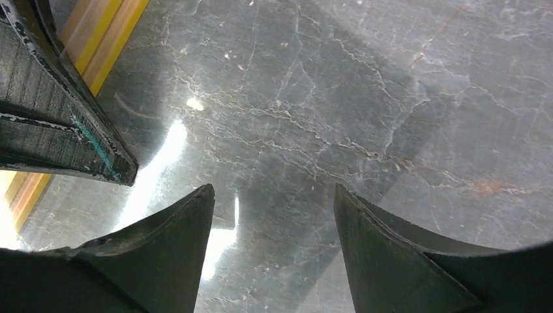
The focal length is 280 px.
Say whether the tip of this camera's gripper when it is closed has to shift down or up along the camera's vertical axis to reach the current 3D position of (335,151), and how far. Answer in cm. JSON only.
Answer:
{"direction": "up", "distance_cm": 2.1}

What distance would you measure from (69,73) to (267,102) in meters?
0.101

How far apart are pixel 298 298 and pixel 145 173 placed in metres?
0.125

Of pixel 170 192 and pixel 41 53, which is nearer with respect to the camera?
pixel 41 53

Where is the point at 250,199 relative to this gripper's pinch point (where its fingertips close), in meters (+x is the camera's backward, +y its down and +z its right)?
(-0.024, 0.009, -0.014)

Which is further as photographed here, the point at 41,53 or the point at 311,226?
the point at 311,226

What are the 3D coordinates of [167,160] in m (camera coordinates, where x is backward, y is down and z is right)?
(-0.175, 0.002, -0.067)

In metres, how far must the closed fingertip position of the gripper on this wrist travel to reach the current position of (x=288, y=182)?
0.023

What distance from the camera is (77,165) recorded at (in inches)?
5.54

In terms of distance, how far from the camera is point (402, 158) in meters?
0.164

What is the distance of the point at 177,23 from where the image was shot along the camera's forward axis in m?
0.166

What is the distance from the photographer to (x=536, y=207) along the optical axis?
0.161 m

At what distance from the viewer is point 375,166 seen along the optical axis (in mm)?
166

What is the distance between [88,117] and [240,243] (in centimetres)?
10.9

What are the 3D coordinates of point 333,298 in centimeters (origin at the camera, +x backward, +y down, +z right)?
(-17.6, 8.8, 3.7)

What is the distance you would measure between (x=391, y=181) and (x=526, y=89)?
0.292ft

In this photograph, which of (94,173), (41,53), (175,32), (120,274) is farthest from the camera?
(175,32)

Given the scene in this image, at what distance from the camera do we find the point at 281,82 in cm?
16.5

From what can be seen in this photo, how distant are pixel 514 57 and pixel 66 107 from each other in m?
0.234

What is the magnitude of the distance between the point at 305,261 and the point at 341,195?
65mm

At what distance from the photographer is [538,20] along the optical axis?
0.497ft

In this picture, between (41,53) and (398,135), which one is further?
(398,135)

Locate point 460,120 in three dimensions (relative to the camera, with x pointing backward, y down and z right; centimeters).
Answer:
(-16.0, -2.1, 10.6)

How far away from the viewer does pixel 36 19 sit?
12.3 centimetres

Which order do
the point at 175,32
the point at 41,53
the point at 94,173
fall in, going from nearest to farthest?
1. the point at 41,53
2. the point at 94,173
3. the point at 175,32

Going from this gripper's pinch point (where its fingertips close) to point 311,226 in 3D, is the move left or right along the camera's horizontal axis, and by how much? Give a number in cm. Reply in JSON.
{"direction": "right", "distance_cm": 2.3}

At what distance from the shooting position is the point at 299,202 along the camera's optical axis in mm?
171
